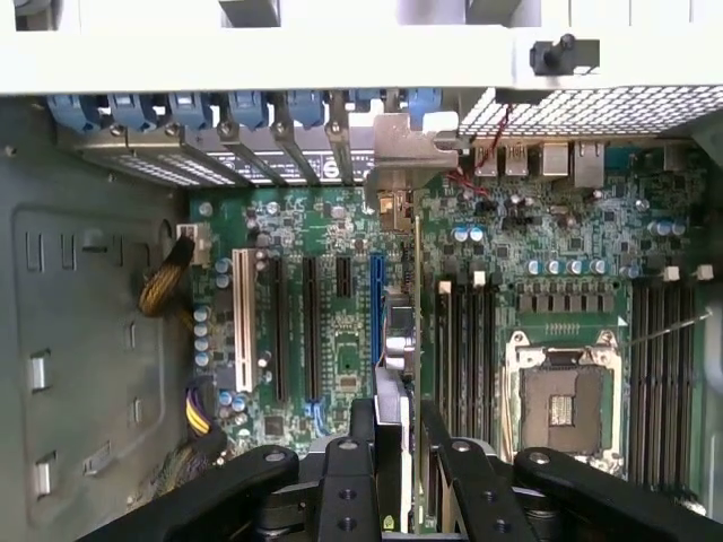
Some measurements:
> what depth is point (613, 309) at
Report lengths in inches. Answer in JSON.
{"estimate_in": 10.9}
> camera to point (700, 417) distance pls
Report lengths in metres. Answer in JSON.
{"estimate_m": 0.280}
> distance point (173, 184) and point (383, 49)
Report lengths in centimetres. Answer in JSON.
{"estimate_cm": 17.2}
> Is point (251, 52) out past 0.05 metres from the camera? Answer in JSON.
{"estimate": true}
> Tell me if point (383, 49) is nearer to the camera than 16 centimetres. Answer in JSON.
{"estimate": true}
